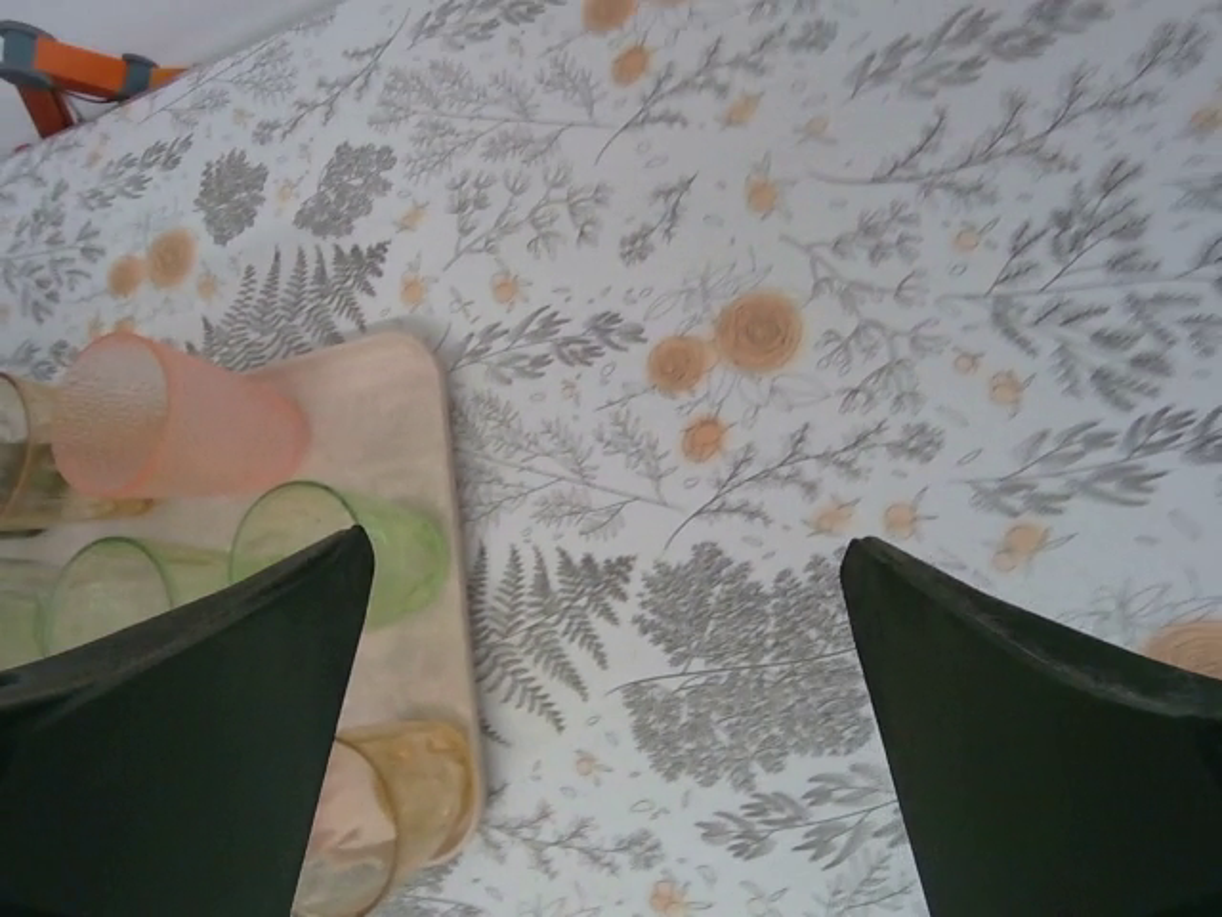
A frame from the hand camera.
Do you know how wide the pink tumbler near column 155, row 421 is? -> Probably around 6.6 cm.
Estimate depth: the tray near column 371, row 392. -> It's about 41.5 cm away.
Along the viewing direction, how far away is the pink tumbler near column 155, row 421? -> It's roughly 33.2 cm from the lens.
